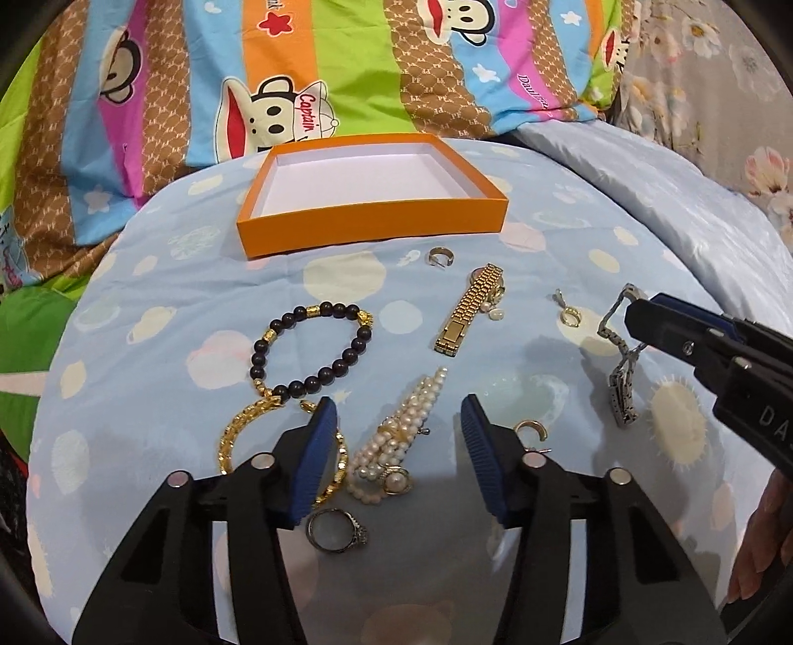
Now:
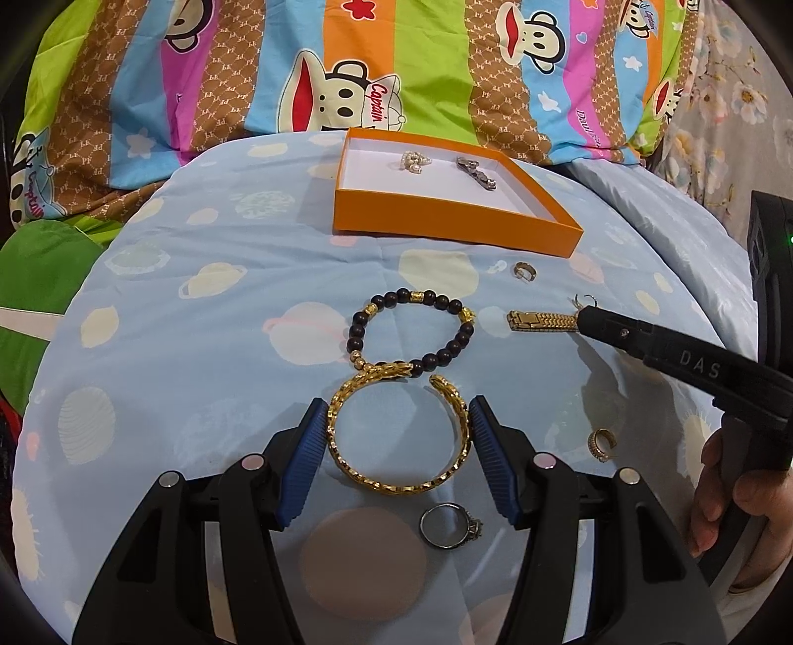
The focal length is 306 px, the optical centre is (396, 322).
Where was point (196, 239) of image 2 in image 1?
[139, 289]
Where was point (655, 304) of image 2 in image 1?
[614, 261]
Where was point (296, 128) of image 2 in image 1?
[233, 154]
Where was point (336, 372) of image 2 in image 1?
[240, 392]
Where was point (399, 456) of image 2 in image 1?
hidden
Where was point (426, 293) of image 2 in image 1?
[322, 305]
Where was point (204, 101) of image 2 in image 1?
[148, 146]
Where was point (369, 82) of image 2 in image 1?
[297, 94]
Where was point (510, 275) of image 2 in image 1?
[424, 263]
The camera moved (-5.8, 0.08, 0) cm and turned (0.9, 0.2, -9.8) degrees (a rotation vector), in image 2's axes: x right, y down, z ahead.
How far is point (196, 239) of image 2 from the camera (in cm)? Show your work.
In image 1: (139, 289)
Lens distortion: too large to triangulate
Depth ≈ 18.8 cm
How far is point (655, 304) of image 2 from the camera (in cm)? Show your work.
In image 1: (614, 261)
Lens distortion: too large to triangulate
Depth ≈ 23.0 cm
